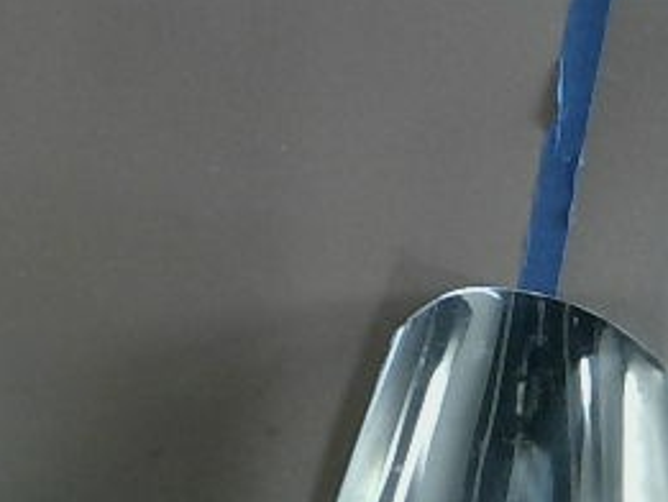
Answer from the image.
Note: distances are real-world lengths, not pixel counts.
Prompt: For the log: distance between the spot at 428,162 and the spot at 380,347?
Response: About 2.0 in

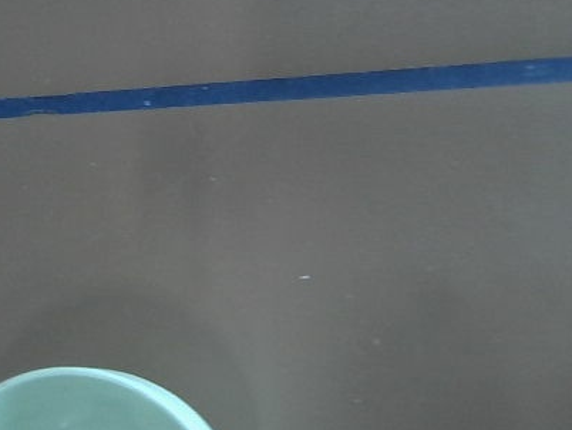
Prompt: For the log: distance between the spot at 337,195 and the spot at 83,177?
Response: About 4.7 in

